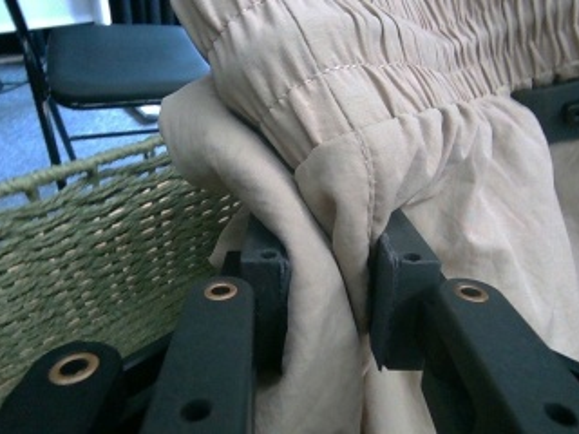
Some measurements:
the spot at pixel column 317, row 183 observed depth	8.5 cm
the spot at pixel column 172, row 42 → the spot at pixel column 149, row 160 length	92.7 cm
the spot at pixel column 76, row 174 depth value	17.9 cm
